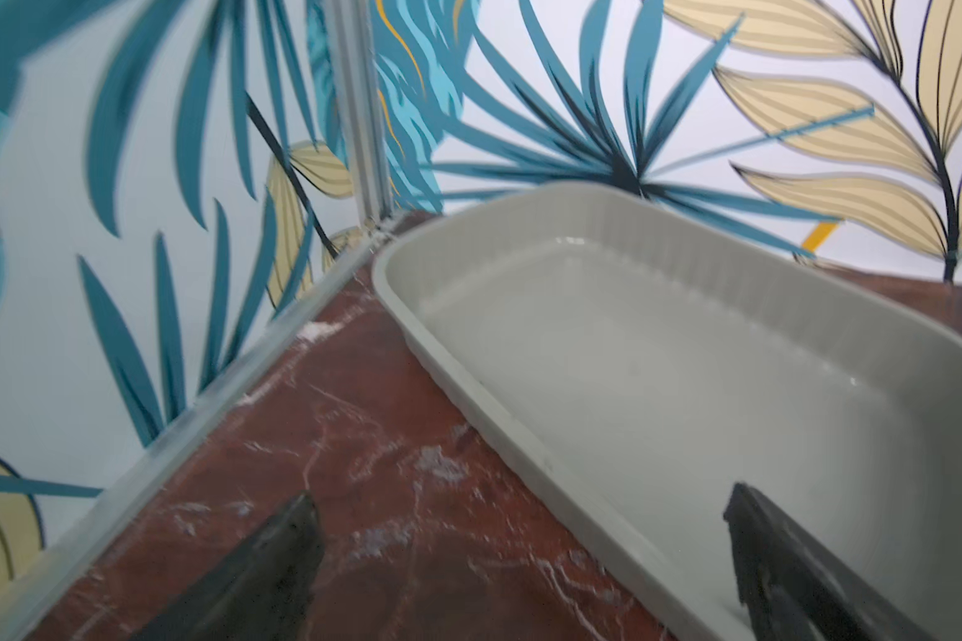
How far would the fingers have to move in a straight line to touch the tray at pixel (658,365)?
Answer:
Approximately 24.2 centimeters.
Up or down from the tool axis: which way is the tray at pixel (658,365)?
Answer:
Down.
